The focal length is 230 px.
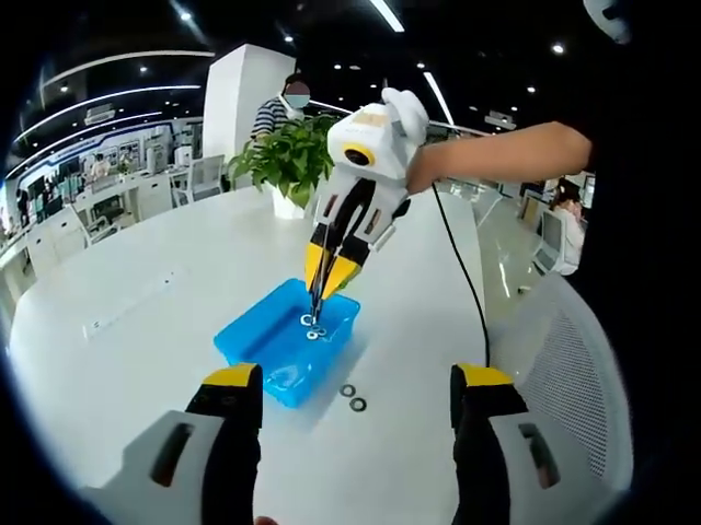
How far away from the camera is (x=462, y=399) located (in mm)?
75

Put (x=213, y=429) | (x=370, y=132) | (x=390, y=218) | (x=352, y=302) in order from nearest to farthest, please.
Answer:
(x=213, y=429) < (x=370, y=132) < (x=390, y=218) < (x=352, y=302)

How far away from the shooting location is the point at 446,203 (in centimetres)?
123.3

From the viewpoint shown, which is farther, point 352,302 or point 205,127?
point 205,127

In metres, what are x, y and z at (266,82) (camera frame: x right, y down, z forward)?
(-1.249, -2.571, 2.360)

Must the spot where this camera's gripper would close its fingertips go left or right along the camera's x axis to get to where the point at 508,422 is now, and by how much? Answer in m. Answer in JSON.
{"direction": "right", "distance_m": 0.048}

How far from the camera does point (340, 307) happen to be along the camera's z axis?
0.331 metres

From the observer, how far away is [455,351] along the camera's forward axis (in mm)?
315

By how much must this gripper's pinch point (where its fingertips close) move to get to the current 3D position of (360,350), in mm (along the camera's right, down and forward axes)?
(5, 64, 192)

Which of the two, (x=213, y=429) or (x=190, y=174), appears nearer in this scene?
(x=213, y=429)

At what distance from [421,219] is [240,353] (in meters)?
0.804

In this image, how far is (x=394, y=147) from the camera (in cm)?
16.2

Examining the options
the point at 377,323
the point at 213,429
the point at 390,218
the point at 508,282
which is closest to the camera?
the point at 213,429

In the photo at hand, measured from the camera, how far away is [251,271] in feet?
1.465

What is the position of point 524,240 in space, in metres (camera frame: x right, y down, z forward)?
(2.988, -0.410, 3.275)

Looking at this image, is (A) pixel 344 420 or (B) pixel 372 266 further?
(B) pixel 372 266

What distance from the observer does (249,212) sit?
0.772m

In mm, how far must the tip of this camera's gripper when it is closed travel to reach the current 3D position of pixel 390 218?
142

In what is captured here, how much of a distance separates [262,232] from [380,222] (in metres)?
0.508

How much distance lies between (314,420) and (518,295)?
7.662 ft

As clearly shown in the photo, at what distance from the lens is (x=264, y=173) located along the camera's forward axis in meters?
0.596

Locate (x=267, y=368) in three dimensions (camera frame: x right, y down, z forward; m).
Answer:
(-0.111, 0.133, 0.258)

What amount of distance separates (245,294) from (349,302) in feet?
0.657

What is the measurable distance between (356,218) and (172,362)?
318mm

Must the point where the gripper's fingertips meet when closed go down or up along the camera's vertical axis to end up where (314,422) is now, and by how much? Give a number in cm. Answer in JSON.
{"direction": "down", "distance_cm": 11.5}

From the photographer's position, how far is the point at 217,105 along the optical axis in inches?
91.10

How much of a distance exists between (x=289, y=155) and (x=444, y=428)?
0.646 metres
